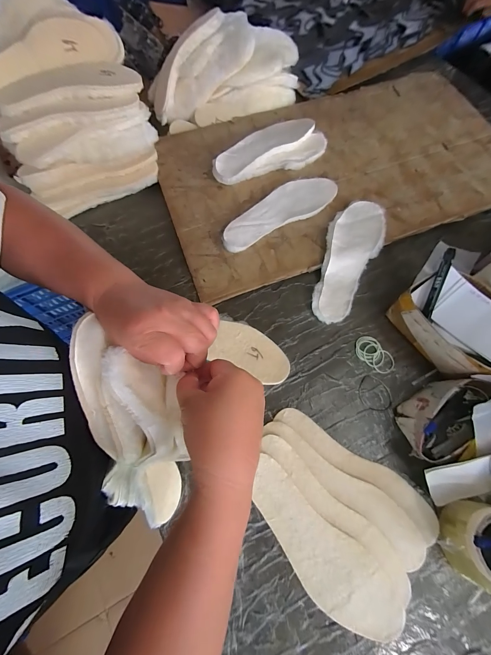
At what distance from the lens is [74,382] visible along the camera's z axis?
0.874 feet

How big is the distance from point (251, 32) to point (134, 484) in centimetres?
95.3

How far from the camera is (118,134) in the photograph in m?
0.580

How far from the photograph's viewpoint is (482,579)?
0.352 m

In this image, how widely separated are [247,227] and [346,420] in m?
0.428

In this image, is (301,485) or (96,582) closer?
(301,485)

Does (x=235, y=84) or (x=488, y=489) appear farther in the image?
(x=235, y=84)

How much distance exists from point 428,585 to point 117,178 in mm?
921

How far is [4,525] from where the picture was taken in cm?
19.0

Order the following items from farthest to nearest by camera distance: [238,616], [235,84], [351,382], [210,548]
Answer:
[235,84] > [351,382] > [238,616] > [210,548]

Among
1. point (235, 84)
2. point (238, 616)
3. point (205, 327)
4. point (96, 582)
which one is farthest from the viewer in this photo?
point (96, 582)

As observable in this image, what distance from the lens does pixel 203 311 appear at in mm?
275

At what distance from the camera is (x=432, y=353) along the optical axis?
0.480 meters

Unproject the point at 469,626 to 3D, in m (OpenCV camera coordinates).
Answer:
(0.302, 0.401, 0.368)

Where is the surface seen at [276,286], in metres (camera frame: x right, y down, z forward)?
(0.067, -0.087, 0.579)

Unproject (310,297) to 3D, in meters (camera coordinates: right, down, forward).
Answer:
(0.133, -0.062, 0.558)

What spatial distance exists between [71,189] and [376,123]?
76.0 cm

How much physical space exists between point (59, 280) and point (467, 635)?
679 mm

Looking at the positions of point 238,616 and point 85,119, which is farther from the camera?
point 85,119

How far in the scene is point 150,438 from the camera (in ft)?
0.907

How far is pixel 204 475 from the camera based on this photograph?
0.652 ft

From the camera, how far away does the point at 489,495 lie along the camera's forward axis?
0.407 m

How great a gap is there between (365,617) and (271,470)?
0.682ft
